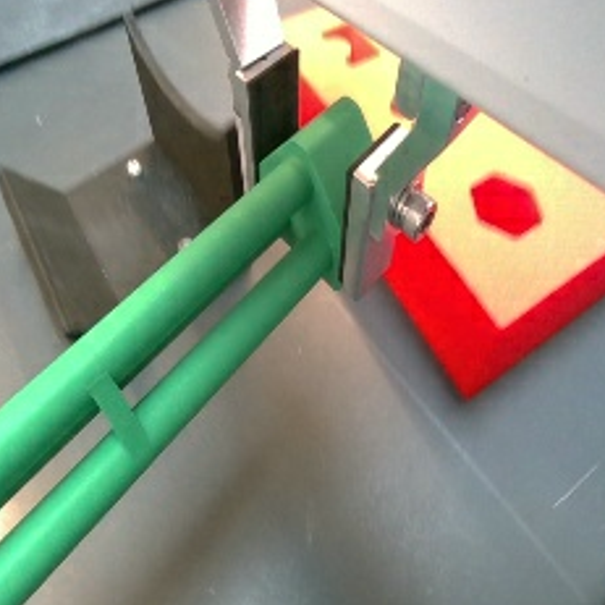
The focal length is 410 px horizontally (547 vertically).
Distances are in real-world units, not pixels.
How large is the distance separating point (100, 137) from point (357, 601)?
303mm

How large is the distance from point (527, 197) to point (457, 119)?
0.438ft

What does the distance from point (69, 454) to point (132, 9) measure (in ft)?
1.159

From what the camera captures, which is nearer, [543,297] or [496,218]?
[543,297]

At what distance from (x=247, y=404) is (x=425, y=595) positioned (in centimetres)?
10.3

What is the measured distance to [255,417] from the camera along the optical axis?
0.206 meters

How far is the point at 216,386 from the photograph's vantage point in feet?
0.402

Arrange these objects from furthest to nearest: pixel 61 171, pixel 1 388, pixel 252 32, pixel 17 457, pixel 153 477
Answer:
1. pixel 61 171
2. pixel 1 388
3. pixel 153 477
4. pixel 252 32
5. pixel 17 457

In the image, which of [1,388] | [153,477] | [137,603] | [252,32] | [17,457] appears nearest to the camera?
[17,457]

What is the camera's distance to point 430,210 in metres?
0.119

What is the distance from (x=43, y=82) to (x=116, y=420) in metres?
0.355

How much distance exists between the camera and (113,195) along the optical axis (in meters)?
0.275

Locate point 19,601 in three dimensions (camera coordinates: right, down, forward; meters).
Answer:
(-0.070, 0.056, 0.100)

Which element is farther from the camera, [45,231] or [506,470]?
[45,231]

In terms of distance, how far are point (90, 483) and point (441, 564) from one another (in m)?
0.142

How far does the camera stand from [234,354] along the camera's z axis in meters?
0.124

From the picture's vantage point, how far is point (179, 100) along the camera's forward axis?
0.784 ft

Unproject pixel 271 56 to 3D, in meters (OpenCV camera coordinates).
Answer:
(-0.011, -0.064, 0.139)

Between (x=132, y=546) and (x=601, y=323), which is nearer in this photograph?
(x=132, y=546)

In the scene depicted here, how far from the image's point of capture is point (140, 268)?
24.5cm

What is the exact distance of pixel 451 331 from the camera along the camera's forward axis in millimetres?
201

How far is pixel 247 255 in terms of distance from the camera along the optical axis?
0.126 meters

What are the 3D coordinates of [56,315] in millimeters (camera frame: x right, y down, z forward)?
(-118, 5, 192)
